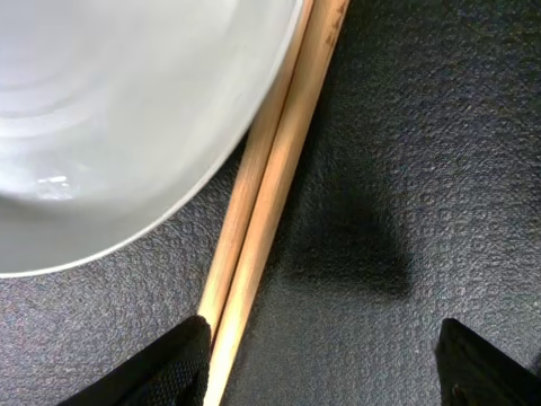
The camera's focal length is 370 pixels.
**Question:** Tell me how far the end effector's fingertips are from the wooden chopsticks at pixel (269, 213).
**Answer:** 37 millimeters

**Question:** What translation of the gripper, in its own frame, lands the fingertips on the grey-green plate at pixel (99, 112)?
**Answer:** 65 millimeters to the left, 51 millimeters up, 36 millimeters forward

**Question:** Quick one: in the hand's frame, is the large round black tray at pixel (482, 170) up or down from the tool line, and how far?
**Answer:** 36 millimeters up

**Question:** The large round black tray at pixel (482, 170): how far in front of the fingers, along the direction the hand points?
**Answer:** 25 millimeters

**Question:** If you want to line up with the large round black tray at pixel (482, 170), is it a left or a right move?
**Answer:** right

